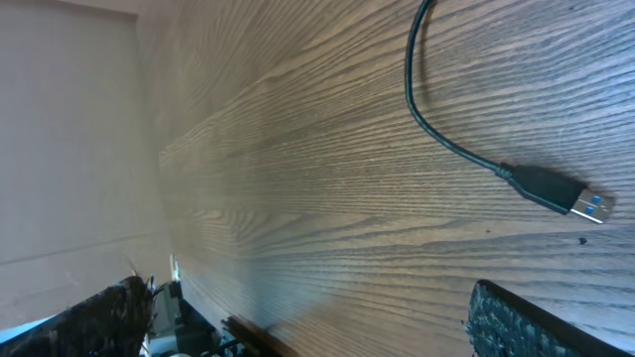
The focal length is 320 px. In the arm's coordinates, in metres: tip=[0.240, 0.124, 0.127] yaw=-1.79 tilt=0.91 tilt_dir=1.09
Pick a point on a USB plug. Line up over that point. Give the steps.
USB plug: at (557, 191)
Going straight down, the gripper lands at: (509, 205)
Offset right in the image ≈ 0.022 m
Offset up in the image ≈ 0.014 m
Image right, in the arm's axes = (cos(yaw), sin(yaw)) = (cos(-1.79), sin(-1.79)) = (-0.217, -0.976)
Image up, in the arm's axes = (-sin(yaw), cos(yaw)) = (0.976, -0.217)
Move = offset right · image right + offset up · image up = 0.022 · (-0.217, -0.976) + 0.014 · (0.976, -0.217) = (0.009, -0.025) m
Target = tip + move = (0.240, 0.124) + (0.009, -0.025) = (0.249, 0.099) m
Length of the move = √(0.009² + (-0.025)²) = 0.027 m
Lined up already (within 0.02 m)? 0.027 ≥ 0.02, so no
